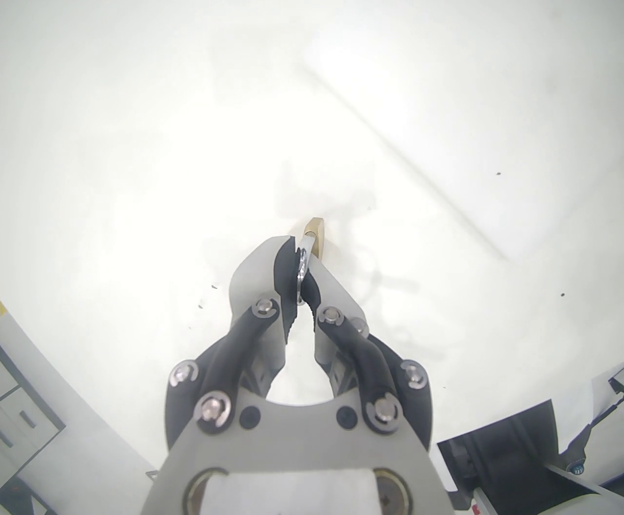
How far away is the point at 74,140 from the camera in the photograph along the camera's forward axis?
16.5 cm

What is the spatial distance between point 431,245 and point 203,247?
0.562 ft

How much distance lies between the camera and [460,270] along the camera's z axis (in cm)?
17.1

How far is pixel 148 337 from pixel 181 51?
0.229 metres

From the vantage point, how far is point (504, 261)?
0.544ft

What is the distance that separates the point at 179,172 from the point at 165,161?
0.48 inches

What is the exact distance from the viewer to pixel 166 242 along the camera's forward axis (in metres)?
0.183

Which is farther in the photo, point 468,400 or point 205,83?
point 468,400

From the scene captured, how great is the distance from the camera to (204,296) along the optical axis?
19.4 cm

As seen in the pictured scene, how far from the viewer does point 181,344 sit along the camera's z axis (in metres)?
0.211

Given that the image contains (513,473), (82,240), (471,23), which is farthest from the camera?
(513,473)

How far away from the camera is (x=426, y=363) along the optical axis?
197 mm

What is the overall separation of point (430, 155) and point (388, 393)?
5.76 inches

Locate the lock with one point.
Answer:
(316, 234)

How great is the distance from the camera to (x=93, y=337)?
0.718 ft

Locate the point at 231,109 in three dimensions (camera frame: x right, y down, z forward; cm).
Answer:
(-4.7, -9.8, 15.1)

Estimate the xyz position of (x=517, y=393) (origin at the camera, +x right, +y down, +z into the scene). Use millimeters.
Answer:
(201, 127, 201)

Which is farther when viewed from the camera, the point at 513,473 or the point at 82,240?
the point at 513,473
